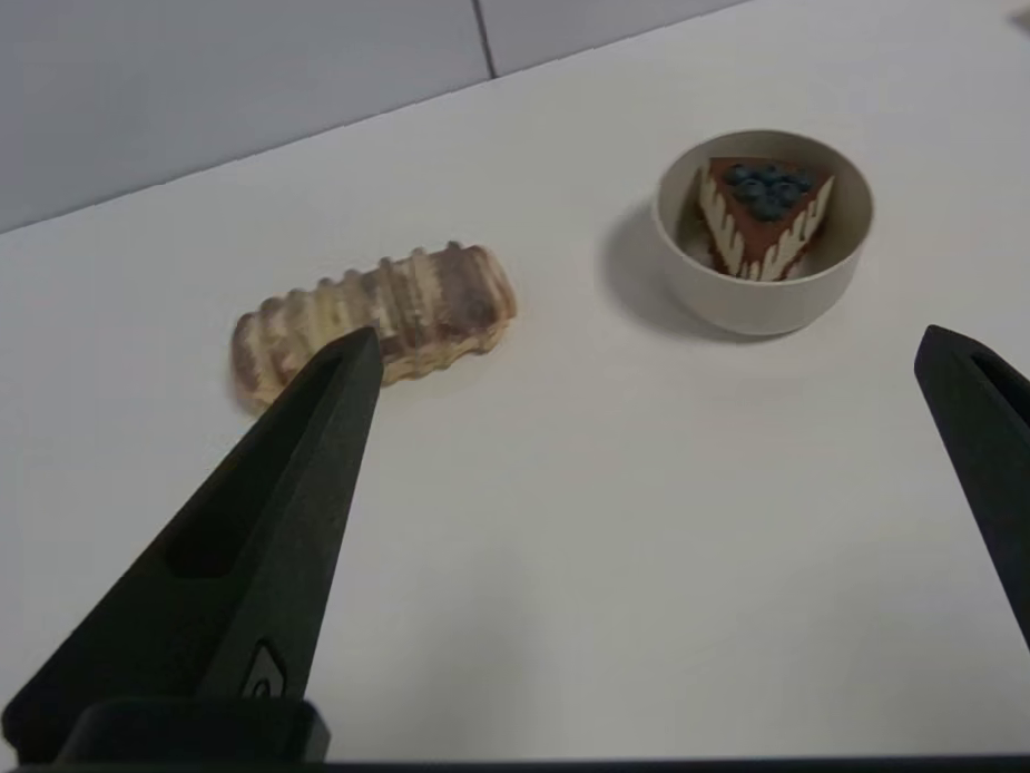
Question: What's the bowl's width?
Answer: 11.6 cm

